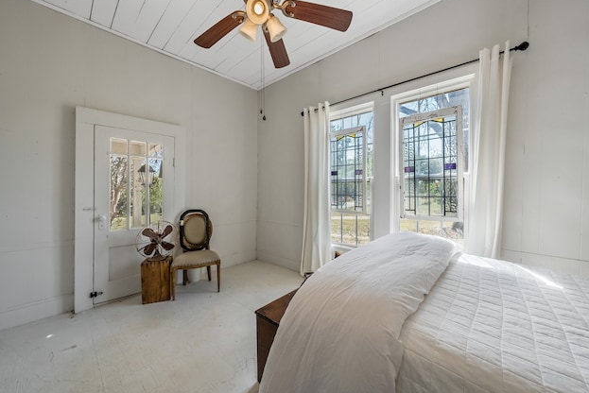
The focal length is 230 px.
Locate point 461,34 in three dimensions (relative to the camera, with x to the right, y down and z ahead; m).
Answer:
(1.52, -1.47, 2.03)

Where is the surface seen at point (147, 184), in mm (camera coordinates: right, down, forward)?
(-1784, -145, 2732)

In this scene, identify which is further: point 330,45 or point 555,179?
point 330,45

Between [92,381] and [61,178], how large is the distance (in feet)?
6.14

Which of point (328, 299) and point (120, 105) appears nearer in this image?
point (328, 299)

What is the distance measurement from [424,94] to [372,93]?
0.55 metres

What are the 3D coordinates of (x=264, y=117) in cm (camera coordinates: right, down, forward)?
(-49, -128, 363)

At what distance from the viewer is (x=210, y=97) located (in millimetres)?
3329

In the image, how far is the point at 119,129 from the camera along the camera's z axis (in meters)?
2.51

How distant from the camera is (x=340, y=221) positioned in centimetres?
303

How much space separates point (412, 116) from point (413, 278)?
6.17 ft

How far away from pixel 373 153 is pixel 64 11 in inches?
136

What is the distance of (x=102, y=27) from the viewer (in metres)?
2.43

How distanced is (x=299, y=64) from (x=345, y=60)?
683 mm

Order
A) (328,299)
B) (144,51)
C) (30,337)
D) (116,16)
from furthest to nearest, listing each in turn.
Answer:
(144,51) > (116,16) > (30,337) > (328,299)

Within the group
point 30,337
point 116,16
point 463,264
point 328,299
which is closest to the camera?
point 328,299

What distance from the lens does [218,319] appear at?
7.07 ft

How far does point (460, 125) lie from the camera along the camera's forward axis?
2.05m

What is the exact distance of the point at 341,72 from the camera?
286 cm

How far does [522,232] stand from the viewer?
5.92ft

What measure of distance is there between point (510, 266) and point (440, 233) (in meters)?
0.78

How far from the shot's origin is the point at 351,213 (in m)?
2.86

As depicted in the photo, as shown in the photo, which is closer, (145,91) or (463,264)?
(463,264)
